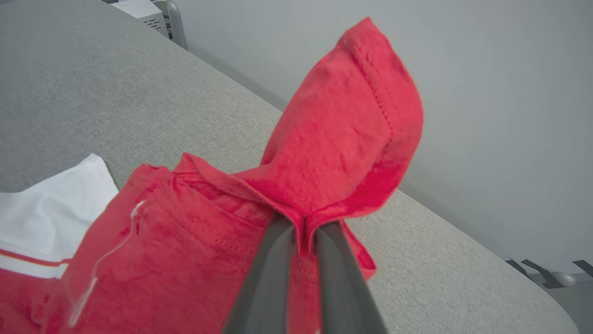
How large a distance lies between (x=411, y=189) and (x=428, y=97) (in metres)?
0.24

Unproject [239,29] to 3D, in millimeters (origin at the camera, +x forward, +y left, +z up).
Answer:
(543, 135, 329)

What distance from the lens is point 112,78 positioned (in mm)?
300

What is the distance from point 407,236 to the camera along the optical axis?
283mm

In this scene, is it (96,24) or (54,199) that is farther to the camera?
(96,24)

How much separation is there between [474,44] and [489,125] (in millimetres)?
134

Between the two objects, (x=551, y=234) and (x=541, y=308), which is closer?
(x=541, y=308)

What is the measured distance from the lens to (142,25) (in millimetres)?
387

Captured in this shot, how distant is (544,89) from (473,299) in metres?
0.29

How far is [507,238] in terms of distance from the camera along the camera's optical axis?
478mm

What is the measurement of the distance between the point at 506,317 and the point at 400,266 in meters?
0.15

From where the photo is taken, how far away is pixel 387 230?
27.9 cm

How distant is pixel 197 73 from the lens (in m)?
0.35

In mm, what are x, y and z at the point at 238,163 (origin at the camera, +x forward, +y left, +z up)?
(273, 69, 3)

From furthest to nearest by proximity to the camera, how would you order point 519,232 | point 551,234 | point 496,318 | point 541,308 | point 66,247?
1. point 519,232
2. point 551,234
3. point 541,308
4. point 496,318
5. point 66,247

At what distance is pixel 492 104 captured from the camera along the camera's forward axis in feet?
1.11

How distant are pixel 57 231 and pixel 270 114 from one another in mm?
268

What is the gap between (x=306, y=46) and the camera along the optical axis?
0.46 metres

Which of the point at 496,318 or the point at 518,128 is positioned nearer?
the point at 496,318

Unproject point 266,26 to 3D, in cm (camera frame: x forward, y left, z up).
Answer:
(49.1, 6.5, 30.4)

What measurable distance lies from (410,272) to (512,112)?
28.7 centimetres

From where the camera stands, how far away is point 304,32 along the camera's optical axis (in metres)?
0.45

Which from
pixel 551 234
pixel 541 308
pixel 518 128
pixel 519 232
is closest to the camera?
pixel 541 308
